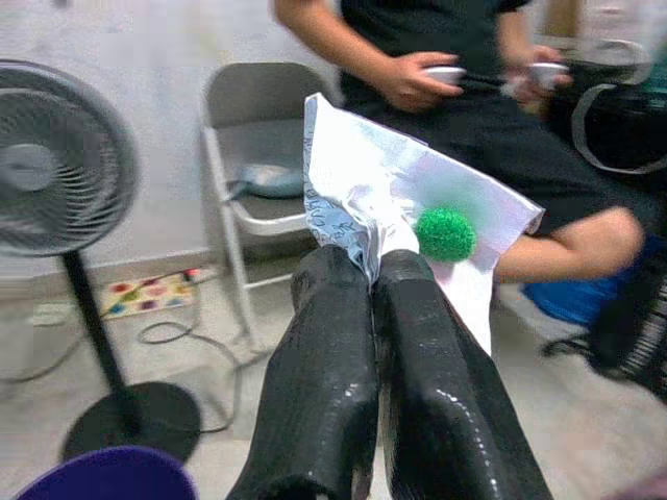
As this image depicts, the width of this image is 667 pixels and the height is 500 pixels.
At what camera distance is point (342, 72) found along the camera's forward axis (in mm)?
907

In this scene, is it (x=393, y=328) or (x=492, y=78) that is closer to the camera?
(x=393, y=328)

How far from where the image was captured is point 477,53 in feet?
2.834

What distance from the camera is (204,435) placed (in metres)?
0.950

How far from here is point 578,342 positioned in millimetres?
1170

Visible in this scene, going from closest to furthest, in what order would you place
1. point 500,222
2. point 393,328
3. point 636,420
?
point 393,328 → point 500,222 → point 636,420

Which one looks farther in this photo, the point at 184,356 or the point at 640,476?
the point at 184,356

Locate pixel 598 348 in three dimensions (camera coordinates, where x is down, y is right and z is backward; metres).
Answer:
(0.271, 0.700, -1.117)

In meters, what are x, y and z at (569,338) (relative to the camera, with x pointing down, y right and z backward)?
(0.261, 0.666, -1.196)

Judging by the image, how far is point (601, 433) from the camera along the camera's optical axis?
0.989m

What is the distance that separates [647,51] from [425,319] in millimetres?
1384

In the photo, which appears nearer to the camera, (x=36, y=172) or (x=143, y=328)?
(x=36, y=172)

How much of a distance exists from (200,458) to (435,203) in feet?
3.145

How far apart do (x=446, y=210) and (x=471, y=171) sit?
0.55 inches

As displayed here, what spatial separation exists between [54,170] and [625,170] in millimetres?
1157

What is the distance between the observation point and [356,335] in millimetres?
62

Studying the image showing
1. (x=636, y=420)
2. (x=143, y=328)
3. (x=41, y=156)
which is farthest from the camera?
(x=143, y=328)

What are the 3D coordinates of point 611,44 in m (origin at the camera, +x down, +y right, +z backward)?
(-0.551, 0.755, -1.152)

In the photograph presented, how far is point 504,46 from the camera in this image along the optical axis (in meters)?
0.899

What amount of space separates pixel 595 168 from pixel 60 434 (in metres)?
1.395

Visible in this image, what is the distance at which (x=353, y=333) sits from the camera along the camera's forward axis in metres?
0.062

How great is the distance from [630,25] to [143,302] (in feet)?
5.219

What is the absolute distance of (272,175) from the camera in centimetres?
117.5
